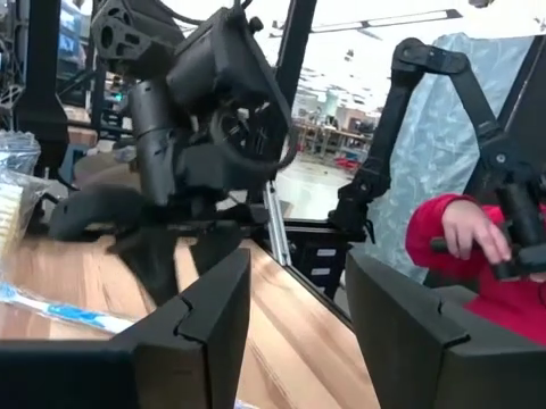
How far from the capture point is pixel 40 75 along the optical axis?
0.453 m

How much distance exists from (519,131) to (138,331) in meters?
2.333

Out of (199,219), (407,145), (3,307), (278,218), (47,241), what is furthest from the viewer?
(407,145)

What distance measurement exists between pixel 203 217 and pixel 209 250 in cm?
3.7

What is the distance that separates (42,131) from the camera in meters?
0.463

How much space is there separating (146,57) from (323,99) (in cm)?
458.9

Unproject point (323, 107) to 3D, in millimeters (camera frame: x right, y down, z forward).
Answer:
(638, -1230, 4684)

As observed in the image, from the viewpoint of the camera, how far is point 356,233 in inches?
31.00

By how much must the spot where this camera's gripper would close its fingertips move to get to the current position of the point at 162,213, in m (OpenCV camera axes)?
(-0.089, -0.014, 0.158)

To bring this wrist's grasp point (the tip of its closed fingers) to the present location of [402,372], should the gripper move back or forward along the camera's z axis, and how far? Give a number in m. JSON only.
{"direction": "back", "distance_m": 0.037}

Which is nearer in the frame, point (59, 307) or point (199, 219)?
point (199, 219)

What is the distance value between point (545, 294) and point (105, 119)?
1.575 metres

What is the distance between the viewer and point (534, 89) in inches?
75.17

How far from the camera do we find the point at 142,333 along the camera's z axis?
0.060 meters

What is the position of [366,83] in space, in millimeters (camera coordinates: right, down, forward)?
(1109, -1434, 4384)

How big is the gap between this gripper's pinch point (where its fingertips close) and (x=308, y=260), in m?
0.631

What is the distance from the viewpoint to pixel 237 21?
0.870 ft

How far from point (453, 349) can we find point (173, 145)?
0.856ft

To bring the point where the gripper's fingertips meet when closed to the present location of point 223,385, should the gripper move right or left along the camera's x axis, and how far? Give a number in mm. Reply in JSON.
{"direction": "left", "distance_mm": 18}

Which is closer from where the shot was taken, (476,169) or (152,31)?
(152,31)

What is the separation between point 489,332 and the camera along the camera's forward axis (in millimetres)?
61

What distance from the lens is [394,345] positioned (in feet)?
0.246

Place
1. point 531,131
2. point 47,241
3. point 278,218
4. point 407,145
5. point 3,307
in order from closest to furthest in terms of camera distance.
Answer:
point 3,307, point 47,241, point 278,218, point 531,131, point 407,145

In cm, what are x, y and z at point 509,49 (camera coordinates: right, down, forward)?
(126.4, -83.2, 198.2)

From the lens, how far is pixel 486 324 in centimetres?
6.4

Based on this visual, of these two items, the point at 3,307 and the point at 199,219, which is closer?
the point at 199,219

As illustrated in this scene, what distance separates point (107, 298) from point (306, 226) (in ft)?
1.512
